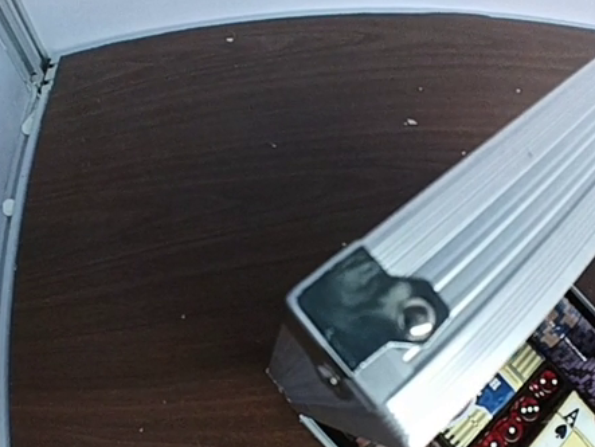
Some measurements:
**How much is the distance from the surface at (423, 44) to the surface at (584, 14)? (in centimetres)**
28.9 centimetres.

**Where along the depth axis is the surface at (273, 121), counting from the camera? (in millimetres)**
402 millimetres.

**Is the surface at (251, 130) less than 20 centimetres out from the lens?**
No.

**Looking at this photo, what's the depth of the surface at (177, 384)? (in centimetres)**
29.2 centimetres.

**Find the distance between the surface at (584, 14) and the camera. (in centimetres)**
50.7 centimetres.

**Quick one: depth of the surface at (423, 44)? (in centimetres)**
45.8 centimetres.

